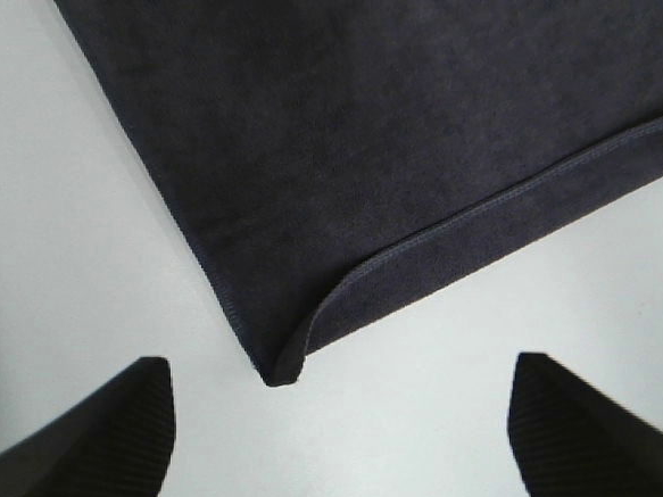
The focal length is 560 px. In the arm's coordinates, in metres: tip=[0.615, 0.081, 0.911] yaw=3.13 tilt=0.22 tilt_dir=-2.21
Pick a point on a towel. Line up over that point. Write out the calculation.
Towel: pixel (411, 149)
Going straight down, the gripper lands at: (291, 245)
Error right in the image ≈ 0.061 m
Error up in the image ≈ 0.051 m
Image right, in the arm's axes = (cos(yaw), sin(yaw)) = (cos(3.13), sin(3.13)) = (-1.000, 0.012)
Image up, in the arm's axes = (-sin(yaw), cos(yaw)) = (-0.012, -1.000)
Move = error right * image right + error up * image up = 0.061 * (-1.000, 0.012) + 0.051 * (-0.012, -1.000) = (-0.062, -0.050) m
Target = tip + move = (0.615, 0.081) + (-0.062, -0.050) = (0.553, 0.031) m
Distance to move = sqrt((-0.062)^2 + (-0.050)^2) = 0.080 m
Lined up before moving (within 0.02 m)? 0.080 >= 0.02, so no
